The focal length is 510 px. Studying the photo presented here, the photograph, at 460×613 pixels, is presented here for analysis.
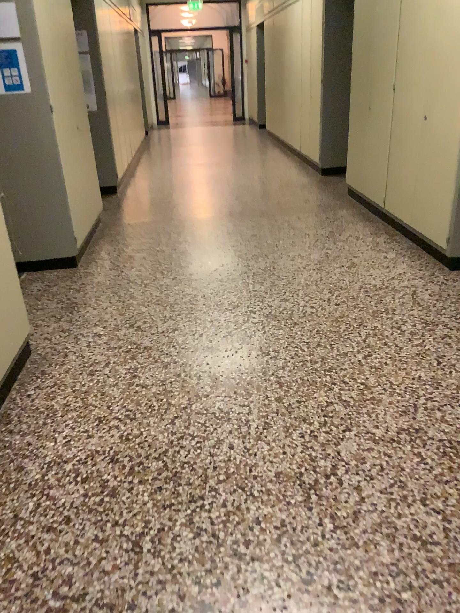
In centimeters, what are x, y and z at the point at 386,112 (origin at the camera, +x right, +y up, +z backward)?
(133, 159, -433)

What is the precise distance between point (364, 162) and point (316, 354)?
2.93 m

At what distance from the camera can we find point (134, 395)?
237 centimetres

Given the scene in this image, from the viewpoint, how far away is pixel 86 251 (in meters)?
4.30

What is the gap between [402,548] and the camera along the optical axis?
5.10ft

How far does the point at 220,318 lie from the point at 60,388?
1.02 meters

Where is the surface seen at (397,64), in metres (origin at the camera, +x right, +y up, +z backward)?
(1.33, 1.85, -4.02)

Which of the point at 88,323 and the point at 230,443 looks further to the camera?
the point at 88,323

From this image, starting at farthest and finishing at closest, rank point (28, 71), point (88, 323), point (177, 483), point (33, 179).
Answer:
1. point (33, 179)
2. point (28, 71)
3. point (88, 323)
4. point (177, 483)

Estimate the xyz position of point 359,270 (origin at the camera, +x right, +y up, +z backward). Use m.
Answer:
(0.93, 0.21, -3.63)

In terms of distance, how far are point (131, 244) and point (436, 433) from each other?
3.11 m

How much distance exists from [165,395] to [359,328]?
1.16m

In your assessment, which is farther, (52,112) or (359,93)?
(359,93)

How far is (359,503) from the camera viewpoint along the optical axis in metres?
1.72

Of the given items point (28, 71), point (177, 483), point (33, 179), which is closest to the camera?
point (177, 483)

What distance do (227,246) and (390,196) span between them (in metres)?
1.46

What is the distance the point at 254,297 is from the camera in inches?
130

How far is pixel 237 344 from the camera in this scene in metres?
2.75

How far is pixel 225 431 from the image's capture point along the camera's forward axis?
2.10m

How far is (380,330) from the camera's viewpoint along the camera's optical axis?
9.19 ft

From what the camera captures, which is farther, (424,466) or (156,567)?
(424,466)

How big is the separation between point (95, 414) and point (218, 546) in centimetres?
90

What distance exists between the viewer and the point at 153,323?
3.02 metres
